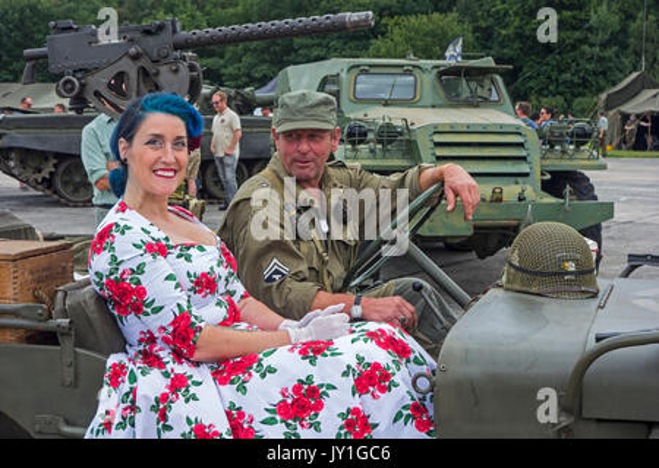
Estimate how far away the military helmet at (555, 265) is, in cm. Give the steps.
Endpoints: (502, 276), (597, 276)
Actual size ~ 26.7 cm
Apparent size = 597 - 502 = 95 px
Focal length ~ 910 px
Distance = focal length * actual size / apparent size = 910 * 26.7 / 95 = 255.8 cm
